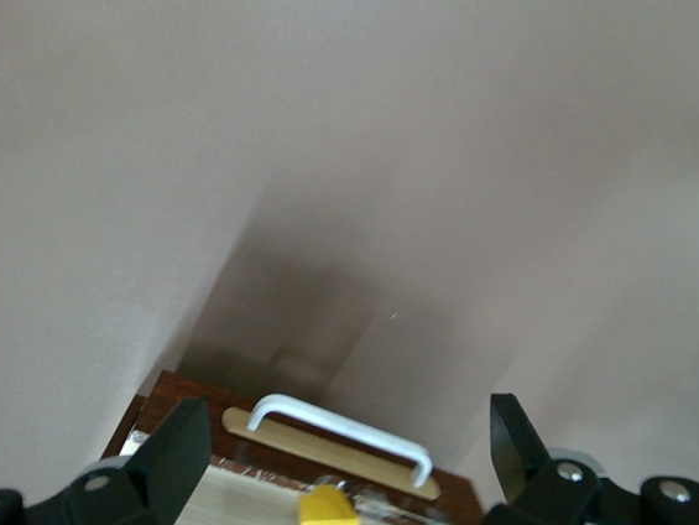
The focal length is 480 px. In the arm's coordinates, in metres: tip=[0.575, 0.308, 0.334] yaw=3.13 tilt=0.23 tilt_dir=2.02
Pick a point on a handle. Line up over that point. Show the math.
Handle: pixel (282, 404)
Going straight down, the gripper lands at: (332, 182)
Error right in the image: about -0.048 m
Error up in the image: about -0.146 m
Image right, in the arm's axes = (cos(yaw), sin(yaw)) = (cos(3.13), sin(3.13)) = (-1.000, 0.012)
Image up, in the arm's axes = (-sin(yaw), cos(yaw)) = (-0.012, -1.000)
Move = error right * image right + error up * image up = -0.048 * (-1.000, 0.012) + (-0.146) * (-0.012, -1.000) = (0.050, 0.145) m
Target = tip + move = (0.575, 0.308) + (0.050, 0.145) = (0.625, 0.453) m
Distance to move = sqrt(0.050^2 + 0.145^2) = 0.153 m
Already lined up (within 0.02 m)? 0.153 >= 0.02, so no
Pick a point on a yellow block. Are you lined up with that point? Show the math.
Yellow block: pixel (323, 507)
Going straight down, the gripper lands at: (332, 182)
Error right in the image: about -0.019 m
Error up in the image: about -0.216 m
Image right, in the arm's axes = (cos(yaw), sin(yaw)) = (cos(3.13), sin(3.13)) = (-1.000, 0.012)
Image up, in the arm's axes = (-sin(yaw), cos(yaw)) = (-0.012, -1.000)
Move = error right * image right + error up * image up = -0.019 * (-1.000, 0.012) + (-0.216) * (-0.012, -1.000) = (0.022, 0.216) m
Target = tip + move = (0.575, 0.308) + (0.022, 0.216) = (0.597, 0.524) m
Distance to move = sqrt(0.022^2 + 0.216^2) = 0.217 m
Lined up (within 0.02 m)? 0.217 >= 0.02, so no
